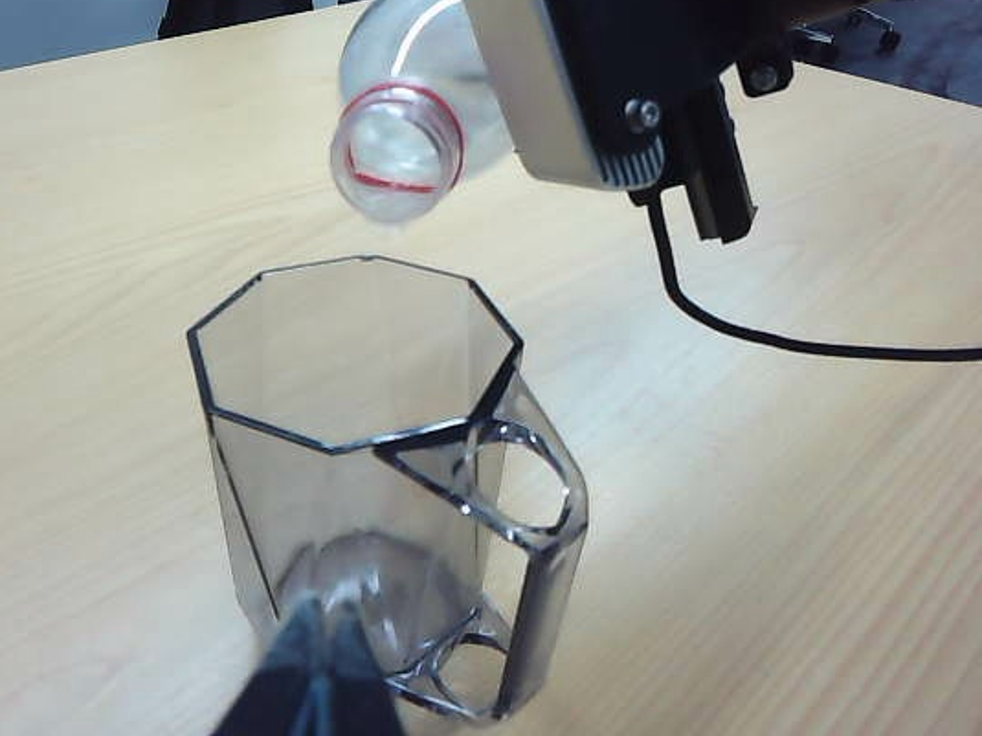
**Question:** Give the distance from the end effector fingertips to the mug seen at (358, 461).
**Answer:** 7.8 cm

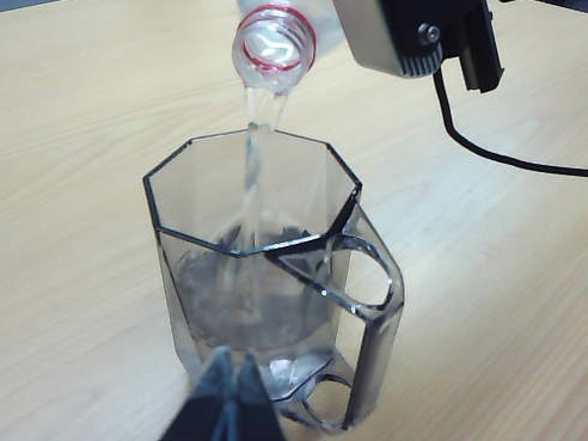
**Question:** Give the distance from the end effector fingertips to the mug seen at (255, 274).
**Answer:** 8.2 cm

